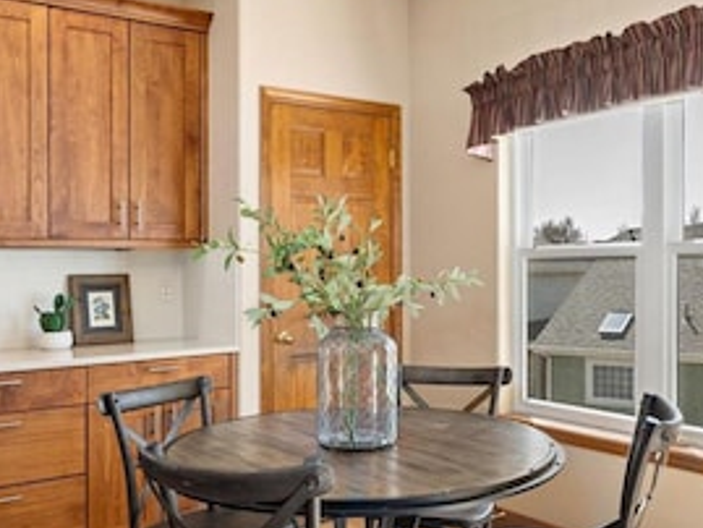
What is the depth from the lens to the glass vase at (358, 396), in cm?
227.9
